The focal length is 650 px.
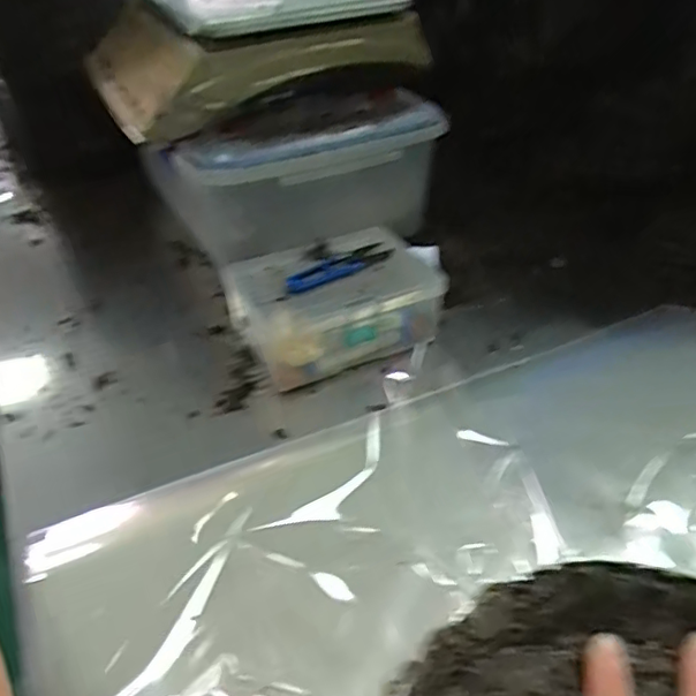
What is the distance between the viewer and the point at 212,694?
35.1 centimetres

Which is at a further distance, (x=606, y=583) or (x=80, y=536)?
(x=80, y=536)

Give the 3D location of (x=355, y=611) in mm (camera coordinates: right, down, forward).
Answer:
(5, 170, 421)

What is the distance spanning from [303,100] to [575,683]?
0.531 meters

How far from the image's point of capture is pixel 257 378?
0.598 metres

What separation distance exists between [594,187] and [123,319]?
542mm

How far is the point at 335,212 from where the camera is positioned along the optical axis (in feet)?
2.575

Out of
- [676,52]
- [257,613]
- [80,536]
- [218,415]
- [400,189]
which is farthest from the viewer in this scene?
[400,189]

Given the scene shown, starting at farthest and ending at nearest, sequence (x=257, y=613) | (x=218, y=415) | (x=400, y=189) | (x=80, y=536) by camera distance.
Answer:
(x=400, y=189) > (x=218, y=415) > (x=80, y=536) > (x=257, y=613)

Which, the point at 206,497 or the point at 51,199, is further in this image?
the point at 51,199

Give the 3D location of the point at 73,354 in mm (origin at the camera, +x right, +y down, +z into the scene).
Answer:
(-262, 6, 621)

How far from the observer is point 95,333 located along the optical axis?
662mm

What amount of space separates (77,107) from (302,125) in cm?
37.3

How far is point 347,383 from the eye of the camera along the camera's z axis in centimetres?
59.6

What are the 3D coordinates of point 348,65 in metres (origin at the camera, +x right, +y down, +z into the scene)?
(0.001, -0.257, 0.590)

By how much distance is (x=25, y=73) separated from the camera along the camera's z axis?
757mm

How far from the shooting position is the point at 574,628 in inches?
11.94

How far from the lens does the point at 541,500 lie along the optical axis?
45.5cm

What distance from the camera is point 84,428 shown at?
1.827ft

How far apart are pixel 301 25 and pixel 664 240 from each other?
1.491ft

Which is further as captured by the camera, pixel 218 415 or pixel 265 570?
pixel 218 415

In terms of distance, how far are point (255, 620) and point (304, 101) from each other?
46.3 cm

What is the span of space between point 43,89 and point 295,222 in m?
0.350
